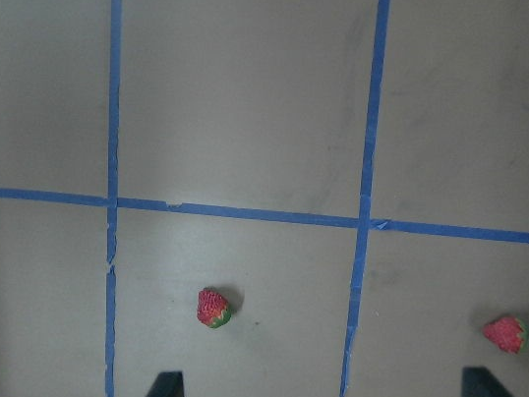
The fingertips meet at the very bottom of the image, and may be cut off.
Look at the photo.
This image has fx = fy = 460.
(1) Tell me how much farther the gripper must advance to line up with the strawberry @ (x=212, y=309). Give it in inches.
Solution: 10.2 inches.
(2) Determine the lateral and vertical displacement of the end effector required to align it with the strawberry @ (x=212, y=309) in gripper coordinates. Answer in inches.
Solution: Left 3.2 inches and down 2.2 inches.
